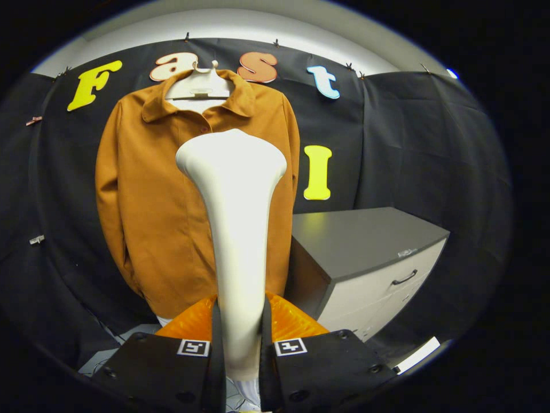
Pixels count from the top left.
camera range to point (x=177, y=275) (millimeters)	328
point (x=218, y=84) distance from viewpoint (millimeters)	313
camera range to point (x=85, y=256) (millimeters)	497
